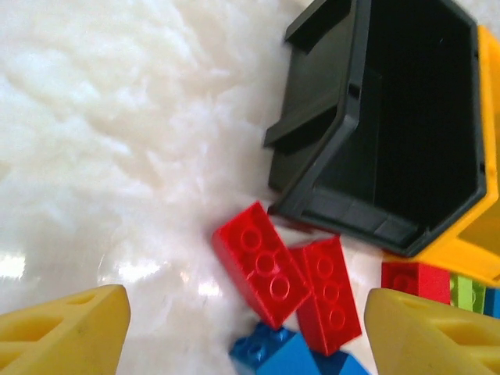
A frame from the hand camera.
### The blue brick @ (269, 351) left or right of gripper?
right

### How far should the blue brick @ (269, 351) move left/right, up/down and forward/back, in the camera's frame, to reach where the red lego @ (259, 263) is? (Unit: cm)
left by 0.4, then up by 4.2, then forward by 1.6

